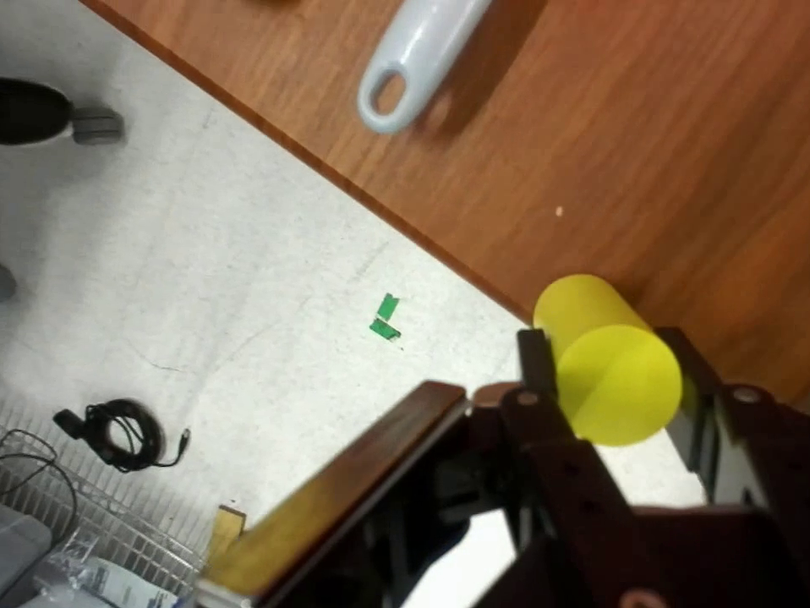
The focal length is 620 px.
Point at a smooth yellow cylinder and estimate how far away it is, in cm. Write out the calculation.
Location: (619, 373)
Edges: (556, 373), (661, 340)
Size in pixels = √((661 − 556)² + (373 − 340)²) = 110 px
True size ≈ 2.5 cm
Depth = focal length × true size / size in pixels = 620 × 2.5 / 110 = 14.1 cm
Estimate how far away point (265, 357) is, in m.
1.004
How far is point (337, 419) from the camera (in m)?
1.008
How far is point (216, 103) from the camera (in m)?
0.939
